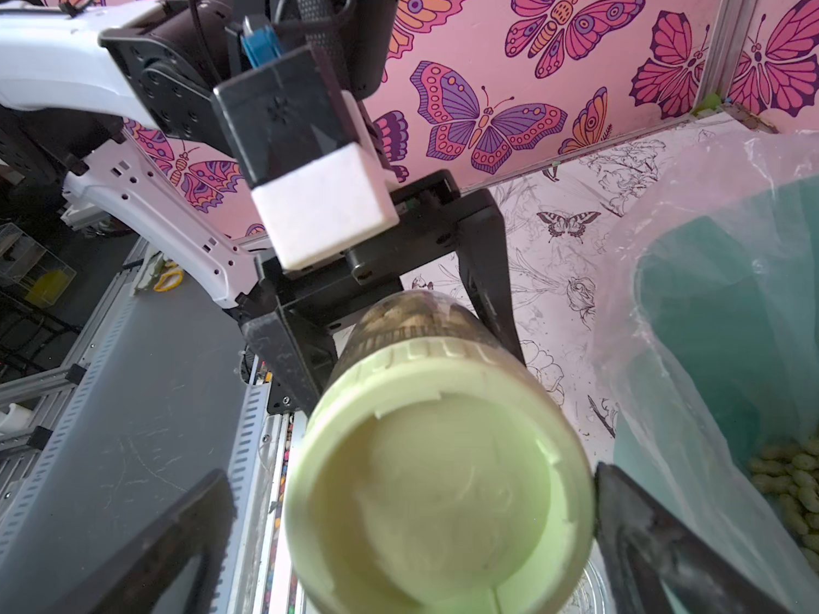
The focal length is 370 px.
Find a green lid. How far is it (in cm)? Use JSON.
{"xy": [439, 490], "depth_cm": 9.6}
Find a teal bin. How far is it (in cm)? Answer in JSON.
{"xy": [770, 331], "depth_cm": 22.4}
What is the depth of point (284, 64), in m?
0.087
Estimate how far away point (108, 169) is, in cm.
35.4
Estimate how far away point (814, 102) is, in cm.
50.9
